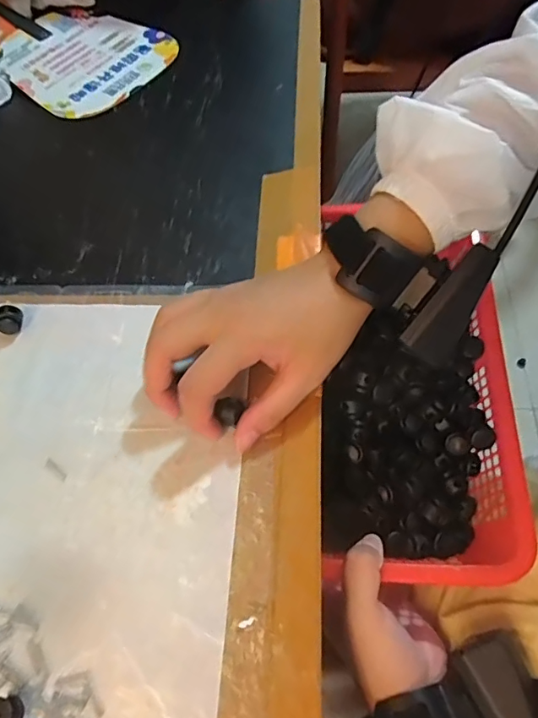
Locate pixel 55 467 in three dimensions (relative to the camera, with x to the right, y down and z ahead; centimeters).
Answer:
(-12.5, 6.4, 27.7)

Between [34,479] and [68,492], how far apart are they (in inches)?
0.90

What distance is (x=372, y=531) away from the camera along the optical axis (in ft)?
0.996

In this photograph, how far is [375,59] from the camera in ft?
3.160

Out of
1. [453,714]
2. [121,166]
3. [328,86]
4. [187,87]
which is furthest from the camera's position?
[328,86]

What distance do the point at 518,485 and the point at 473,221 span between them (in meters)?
0.162

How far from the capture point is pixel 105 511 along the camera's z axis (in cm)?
26.4

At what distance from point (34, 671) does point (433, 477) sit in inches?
10.13

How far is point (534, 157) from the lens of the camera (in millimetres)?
274

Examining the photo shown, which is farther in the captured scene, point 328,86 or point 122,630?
point 328,86

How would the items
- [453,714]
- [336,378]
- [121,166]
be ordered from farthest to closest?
[121,166] > [336,378] > [453,714]

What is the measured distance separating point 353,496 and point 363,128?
58.48 inches

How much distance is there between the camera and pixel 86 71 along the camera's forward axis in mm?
493

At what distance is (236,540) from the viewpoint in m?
0.252

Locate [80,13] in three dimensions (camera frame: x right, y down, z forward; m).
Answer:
(-0.204, -0.370, 0.540)

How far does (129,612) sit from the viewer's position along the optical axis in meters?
0.234

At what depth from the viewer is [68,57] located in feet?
1.641

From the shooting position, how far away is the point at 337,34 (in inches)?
36.97

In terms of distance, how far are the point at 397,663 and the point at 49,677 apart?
18.3 cm

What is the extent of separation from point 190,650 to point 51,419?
15.6 centimetres

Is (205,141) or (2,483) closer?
(2,483)

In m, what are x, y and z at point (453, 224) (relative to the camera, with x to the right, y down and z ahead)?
(0.101, -0.074, 0.279)

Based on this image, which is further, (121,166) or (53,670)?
(121,166)
